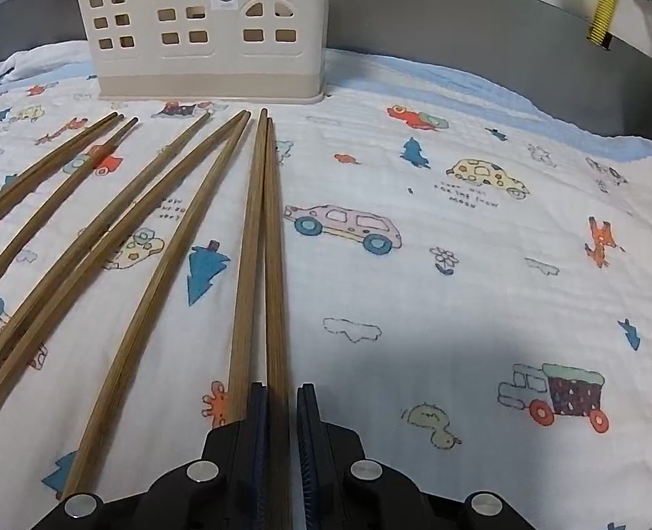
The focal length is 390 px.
- Less than 33 centimeters between the lens and pixel (213, 4)? Yes or no?
- yes
- Depth reading at pixel (371, 32) in cm? Reply in plain English.
- Pixel (371, 32) sits about 33.0 centimeters away.
- Depth check: which is nearer the camera, pixel (370, 407) or pixel (530, 67)? Reply in plain English.
- Pixel (370, 407) is closer to the camera.
- I'd like to know the distance between pixel (370, 407) and pixel (399, 72). Measure in cm. Reply in plain English.
- Approximately 31.2 centimeters.
- How far back from the lens is pixel (399, 72) in cm? Reply in plain English.
- Somewhere near 33.2 centimeters.
- Need the farther of pixel (516, 439) and pixel (273, 115) from the camera. Reply in plain English.
- Pixel (273, 115), by depth.
